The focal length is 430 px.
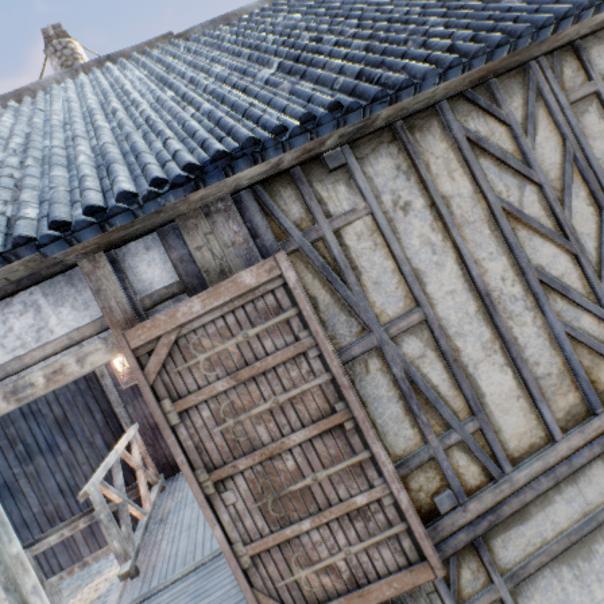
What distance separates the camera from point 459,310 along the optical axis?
10.8 ft

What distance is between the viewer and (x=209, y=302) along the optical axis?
8.73 ft

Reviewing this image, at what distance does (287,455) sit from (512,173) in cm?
274

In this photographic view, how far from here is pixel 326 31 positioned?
4089 mm

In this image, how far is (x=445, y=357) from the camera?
324 cm

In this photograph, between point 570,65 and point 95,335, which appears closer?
point 95,335

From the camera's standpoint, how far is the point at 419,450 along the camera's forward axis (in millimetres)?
3160

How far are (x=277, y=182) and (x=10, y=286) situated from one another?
1.89 m

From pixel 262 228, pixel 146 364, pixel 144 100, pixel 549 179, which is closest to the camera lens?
pixel 146 364

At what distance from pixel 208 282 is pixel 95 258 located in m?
0.75

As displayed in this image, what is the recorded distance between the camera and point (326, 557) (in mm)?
2739

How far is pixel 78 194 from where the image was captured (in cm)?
245

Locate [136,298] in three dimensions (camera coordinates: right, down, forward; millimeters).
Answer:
(-1101, -27, 2824)

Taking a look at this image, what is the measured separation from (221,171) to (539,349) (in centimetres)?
273

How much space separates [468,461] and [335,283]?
1.63m

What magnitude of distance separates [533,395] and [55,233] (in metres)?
3.40

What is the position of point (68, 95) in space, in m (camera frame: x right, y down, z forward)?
(-2.57, -2.28, 4.56)

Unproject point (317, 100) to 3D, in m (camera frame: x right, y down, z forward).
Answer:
(0.09, -1.23, 2.59)

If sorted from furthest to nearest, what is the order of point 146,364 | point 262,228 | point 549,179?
1. point 549,179
2. point 262,228
3. point 146,364

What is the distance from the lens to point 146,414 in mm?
7806

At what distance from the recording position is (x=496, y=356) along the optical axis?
3.34m

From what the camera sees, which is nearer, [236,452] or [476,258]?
[236,452]

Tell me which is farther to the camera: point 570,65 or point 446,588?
point 570,65
